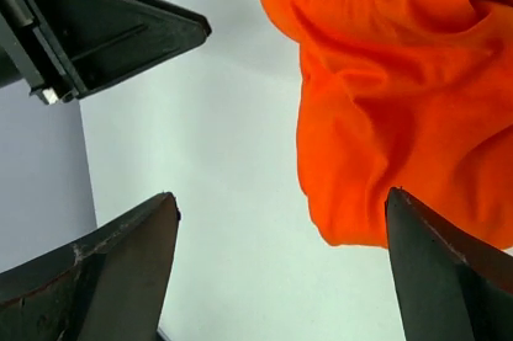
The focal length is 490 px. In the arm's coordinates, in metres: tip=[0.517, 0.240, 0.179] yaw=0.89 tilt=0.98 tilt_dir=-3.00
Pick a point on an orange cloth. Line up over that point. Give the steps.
Orange cloth: pixel (398, 62)
Going straight down, the gripper lands at: (450, 138)
Gap right in the image ≈ -0.021 m
Gap up in the image ≈ 0.032 m
Image right, in the arm's axes = (cos(yaw), sin(yaw)) = (cos(0.89), sin(0.89)) = (0.629, 0.777)
Image up, in the arm's axes = (-sin(yaw), cos(yaw)) = (-0.777, 0.629)
Move = gap right × image right + gap up × image up = -0.021 × (0.629, 0.777) + 0.032 × (-0.777, 0.629) = (-0.038, 0.004) m
Target = tip + move = (0.517, 0.240) + (-0.038, 0.004) = (0.479, 0.244) m
Length of the move = √((-0.038)² + 0.004²) = 0.038 m
Already lined up (within 0.02 m)? 0.038 ≥ 0.02, so no
